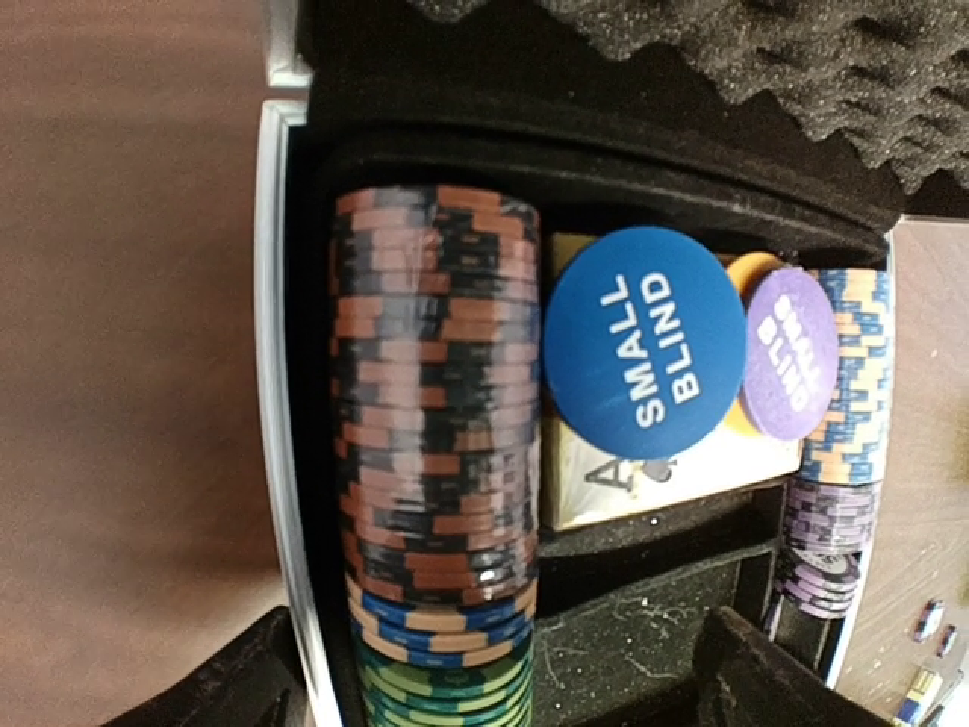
With x increasing to the right across the image, is the x-coordinate of the blue button at x=644, y=343 greater than that of the stacked chips at x=439, y=394? -> yes
From the camera's view, which side of the blue button at x=644, y=343 faces away from the stacked chips at x=439, y=394, left or right, so a sideways reach there won't hit the stacked chips at x=439, y=394? -> right
